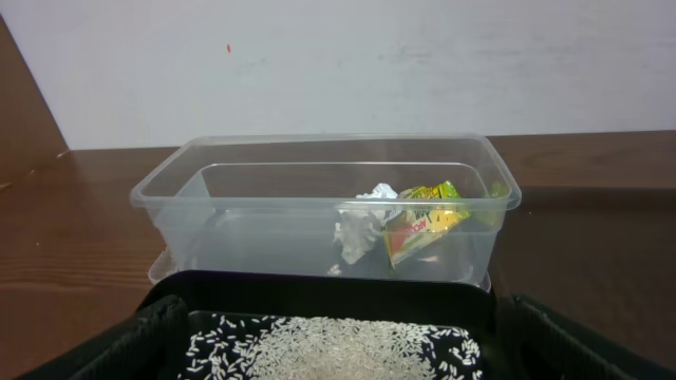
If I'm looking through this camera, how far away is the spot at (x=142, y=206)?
0.28 m

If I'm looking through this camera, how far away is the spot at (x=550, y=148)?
0.55 m

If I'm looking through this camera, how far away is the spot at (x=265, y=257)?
0.30 m

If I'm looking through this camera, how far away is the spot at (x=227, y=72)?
0.56 m

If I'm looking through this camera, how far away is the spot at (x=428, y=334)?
0.27 m

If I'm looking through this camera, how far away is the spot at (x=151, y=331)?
0.08 m

